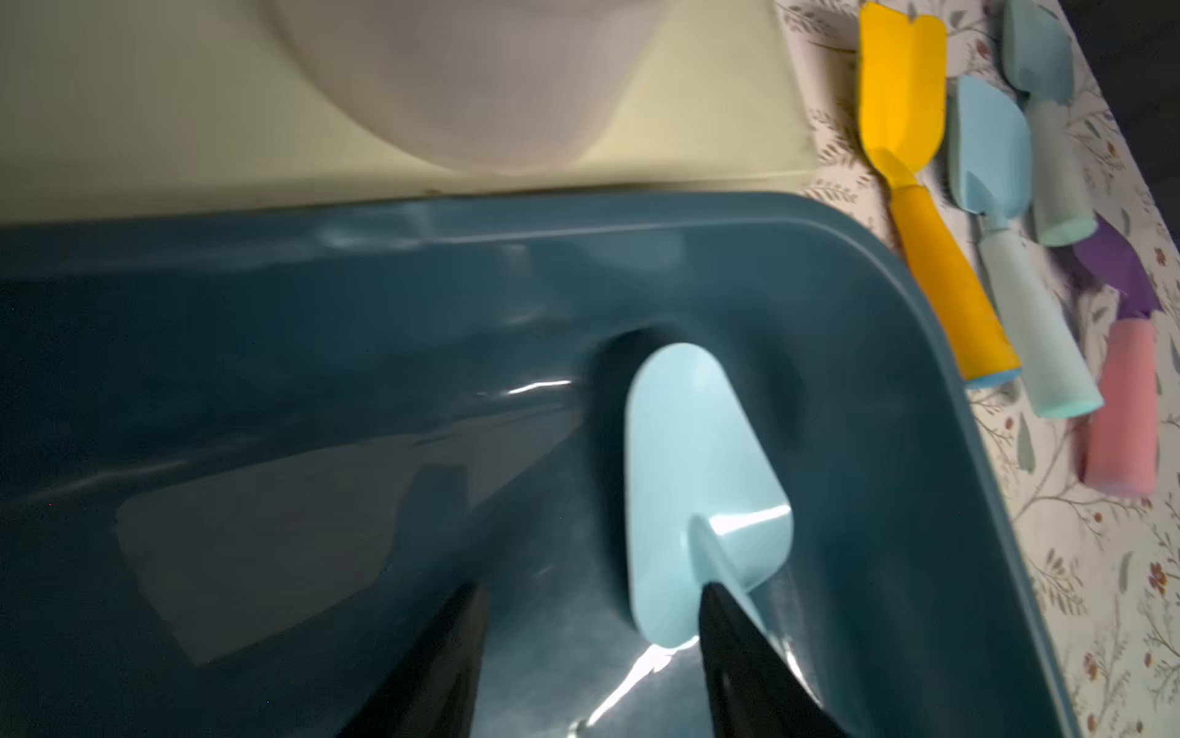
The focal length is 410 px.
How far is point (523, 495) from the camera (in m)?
0.135
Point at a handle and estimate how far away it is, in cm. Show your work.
Pixel: (989, 365)
Edges: (899, 189), (998, 383)
Size in pixels = √((998 - 899)² + (383 - 189)²) = 218 px
Real size ≈ 10.5 cm
Depth = focal length × real size / size in pixels = 410 × 10.5 / 218 = 19.7 cm
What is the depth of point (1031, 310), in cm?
23.0
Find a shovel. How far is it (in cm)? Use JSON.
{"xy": [989, 139], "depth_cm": 25.7}
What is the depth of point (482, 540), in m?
0.128
